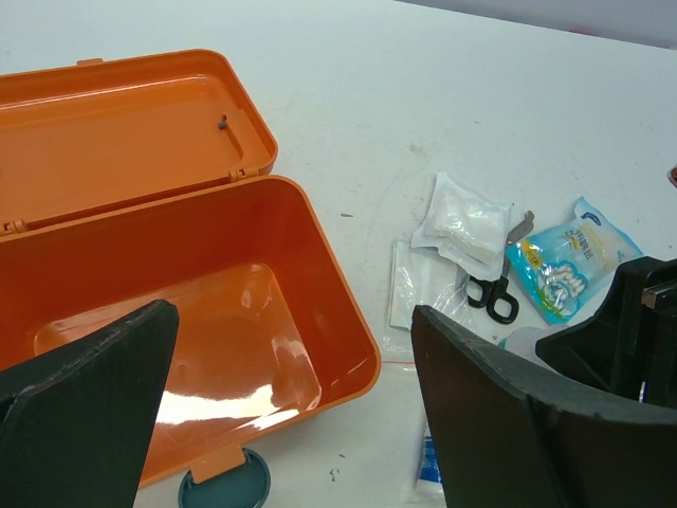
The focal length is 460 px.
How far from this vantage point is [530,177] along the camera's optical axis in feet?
1.82

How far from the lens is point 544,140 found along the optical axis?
1.936 ft

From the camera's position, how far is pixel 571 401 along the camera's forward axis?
0.241ft

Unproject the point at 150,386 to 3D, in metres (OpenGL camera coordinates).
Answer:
(-0.052, -0.037, -0.123)

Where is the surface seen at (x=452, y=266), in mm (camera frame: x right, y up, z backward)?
(111, -12, -460)

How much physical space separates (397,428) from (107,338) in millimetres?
324

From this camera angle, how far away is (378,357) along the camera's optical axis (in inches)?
10.73

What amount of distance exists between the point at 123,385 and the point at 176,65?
349 mm

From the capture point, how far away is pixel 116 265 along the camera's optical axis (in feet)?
1.05

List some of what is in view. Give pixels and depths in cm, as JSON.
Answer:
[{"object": "medicine kit", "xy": [179, 238], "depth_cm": 32.5}]

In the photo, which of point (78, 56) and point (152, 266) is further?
point (78, 56)

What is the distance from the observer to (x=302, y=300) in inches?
14.47

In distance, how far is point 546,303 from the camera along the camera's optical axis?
469 mm

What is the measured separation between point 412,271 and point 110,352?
369 millimetres

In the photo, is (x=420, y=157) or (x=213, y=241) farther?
(x=420, y=157)

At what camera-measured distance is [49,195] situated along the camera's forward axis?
0.30m

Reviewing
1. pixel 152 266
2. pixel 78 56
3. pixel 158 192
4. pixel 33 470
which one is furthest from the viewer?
pixel 78 56

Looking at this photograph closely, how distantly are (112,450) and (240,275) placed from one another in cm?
31.0
